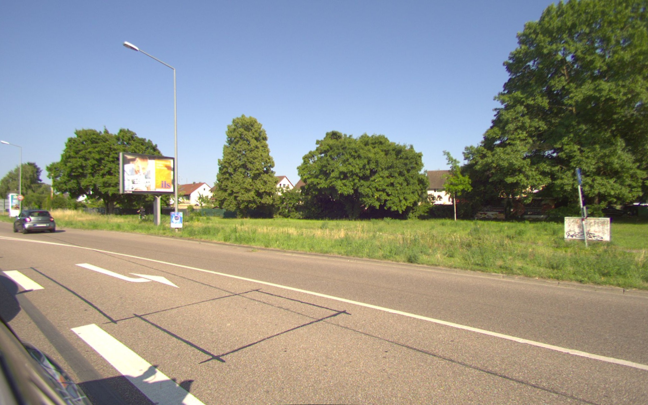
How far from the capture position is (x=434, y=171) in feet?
259

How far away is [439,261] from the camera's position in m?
9.01

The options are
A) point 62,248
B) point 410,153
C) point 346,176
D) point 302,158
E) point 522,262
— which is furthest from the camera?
point 302,158

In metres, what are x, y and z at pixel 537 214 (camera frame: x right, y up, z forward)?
(27.03, -1.55, 41.58)

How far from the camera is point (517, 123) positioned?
104ft

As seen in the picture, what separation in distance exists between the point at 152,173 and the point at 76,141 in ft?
129

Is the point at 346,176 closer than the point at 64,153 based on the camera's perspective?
Yes

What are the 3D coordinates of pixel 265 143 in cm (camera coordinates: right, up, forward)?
(-793, 823, 4969)

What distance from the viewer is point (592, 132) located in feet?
95.8

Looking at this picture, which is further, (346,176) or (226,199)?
(226,199)

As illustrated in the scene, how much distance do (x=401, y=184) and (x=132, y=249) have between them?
95.4 feet

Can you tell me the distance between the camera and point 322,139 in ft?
141

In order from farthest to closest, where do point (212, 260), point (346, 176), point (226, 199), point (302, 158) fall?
point (226, 199), point (302, 158), point (346, 176), point (212, 260)

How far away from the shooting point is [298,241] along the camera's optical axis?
44.4ft

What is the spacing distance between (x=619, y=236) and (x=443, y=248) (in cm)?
1062

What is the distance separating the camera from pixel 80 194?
58852 mm

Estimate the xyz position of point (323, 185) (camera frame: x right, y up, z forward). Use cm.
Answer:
(54, 169, 3767)

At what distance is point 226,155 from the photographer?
156 feet

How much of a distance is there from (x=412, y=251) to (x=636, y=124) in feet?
99.6

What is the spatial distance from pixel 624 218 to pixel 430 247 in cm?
4088

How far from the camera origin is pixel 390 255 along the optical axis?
9.54m

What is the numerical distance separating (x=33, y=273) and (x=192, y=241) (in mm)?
8343

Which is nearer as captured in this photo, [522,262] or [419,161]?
[522,262]
